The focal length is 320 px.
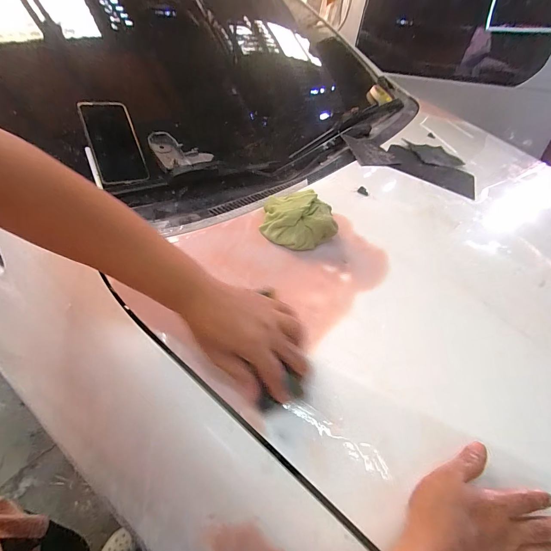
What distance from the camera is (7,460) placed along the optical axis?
129.9 centimetres

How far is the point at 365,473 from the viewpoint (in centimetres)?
34.4

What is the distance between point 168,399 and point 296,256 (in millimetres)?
271

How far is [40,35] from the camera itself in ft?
3.956

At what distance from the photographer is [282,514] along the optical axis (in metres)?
0.333

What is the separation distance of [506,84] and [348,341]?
251.6 cm

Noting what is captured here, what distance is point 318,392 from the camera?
0.372m

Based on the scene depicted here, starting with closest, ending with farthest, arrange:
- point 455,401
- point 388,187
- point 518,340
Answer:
point 455,401
point 518,340
point 388,187

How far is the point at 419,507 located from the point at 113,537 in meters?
1.238

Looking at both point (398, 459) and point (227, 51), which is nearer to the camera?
point (398, 459)

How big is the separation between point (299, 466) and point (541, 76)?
263.4 cm

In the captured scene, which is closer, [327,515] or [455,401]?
[327,515]

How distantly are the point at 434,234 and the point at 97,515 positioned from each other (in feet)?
4.824

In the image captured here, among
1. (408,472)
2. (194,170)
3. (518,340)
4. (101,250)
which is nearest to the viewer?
(101,250)

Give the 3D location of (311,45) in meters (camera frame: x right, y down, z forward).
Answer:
(0.260, -1.666, 2.305)

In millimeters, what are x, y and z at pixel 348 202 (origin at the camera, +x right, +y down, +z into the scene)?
(146, -146, 636)

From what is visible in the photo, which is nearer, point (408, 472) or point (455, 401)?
point (408, 472)

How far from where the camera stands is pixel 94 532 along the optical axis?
1.123m

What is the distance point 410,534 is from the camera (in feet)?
0.942

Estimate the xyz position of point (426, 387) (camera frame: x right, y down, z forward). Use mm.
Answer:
(190, 141, 401)

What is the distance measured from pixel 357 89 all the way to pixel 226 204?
1.233 metres

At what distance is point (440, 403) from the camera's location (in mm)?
391

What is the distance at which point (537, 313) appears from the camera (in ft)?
1.730
